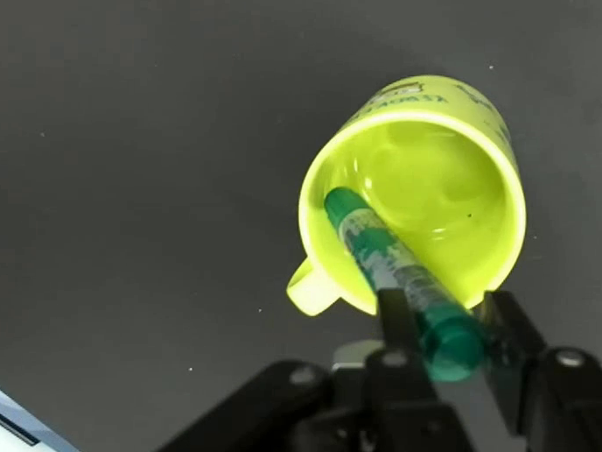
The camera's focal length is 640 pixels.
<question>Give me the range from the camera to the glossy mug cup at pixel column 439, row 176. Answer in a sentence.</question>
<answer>Seen from the camera, the glossy mug cup at pixel column 439, row 176 lies at a depth of 30.0 cm.</answer>
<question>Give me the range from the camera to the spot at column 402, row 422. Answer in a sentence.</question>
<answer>Seen from the camera, the spot at column 402, row 422 lies at a depth of 9.8 cm.</answer>
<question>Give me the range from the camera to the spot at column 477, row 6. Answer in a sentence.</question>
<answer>Seen from the camera, the spot at column 477, row 6 lies at a depth of 29.4 cm.</answer>
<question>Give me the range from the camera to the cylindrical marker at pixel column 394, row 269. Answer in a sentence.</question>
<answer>Seen from the camera, the cylindrical marker at pixel column 394, row 269 lies at a depth of 19.3 cm.</answer>
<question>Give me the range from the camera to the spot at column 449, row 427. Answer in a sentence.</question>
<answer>Seen from the camera, the spot at column 449, row 427 lies at a depth of 9.7 cm.</answer>
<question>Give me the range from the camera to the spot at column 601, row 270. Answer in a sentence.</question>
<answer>Seen from the camera, the spot at column 601, row 270 lies at a depth of 32.4 cm.</answer>
